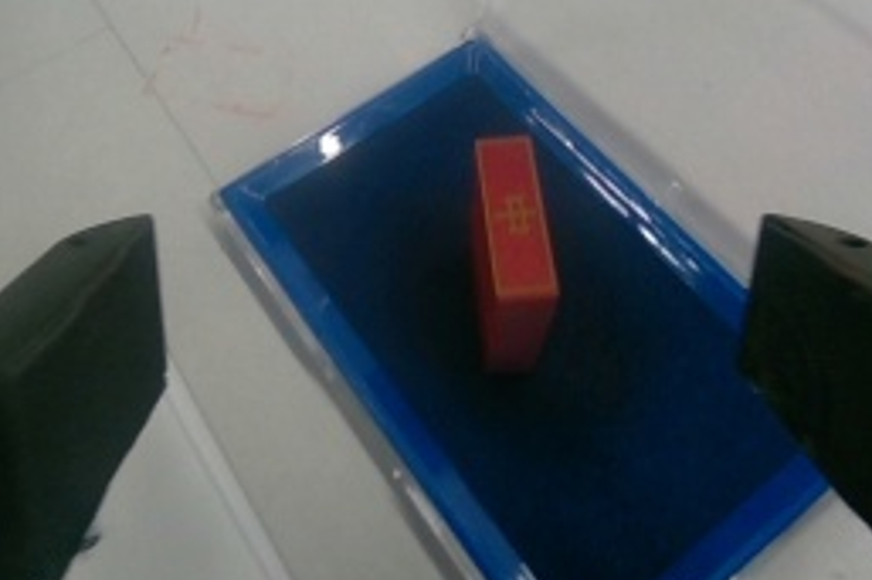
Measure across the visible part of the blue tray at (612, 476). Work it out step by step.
Physical span ≈ 8.0 cm
Edge pixels: (392, 443), (687, 236)
Span in the image = √((687 - 392)² + (443 - 236)²) = 360 px
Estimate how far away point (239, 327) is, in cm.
18.4
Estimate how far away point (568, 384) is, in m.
0.155
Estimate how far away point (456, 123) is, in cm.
19.0
